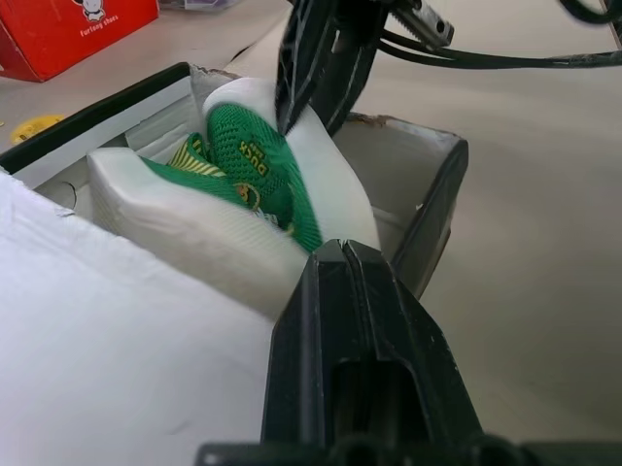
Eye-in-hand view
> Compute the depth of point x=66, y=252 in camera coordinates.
10.6 cm from the camera.
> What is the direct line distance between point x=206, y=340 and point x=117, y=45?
Approximately 44.0 cm.
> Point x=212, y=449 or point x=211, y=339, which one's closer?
The nearer one is point x=212, y=449.
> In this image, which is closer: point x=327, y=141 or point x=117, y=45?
Point x=327, y=141 is closer.
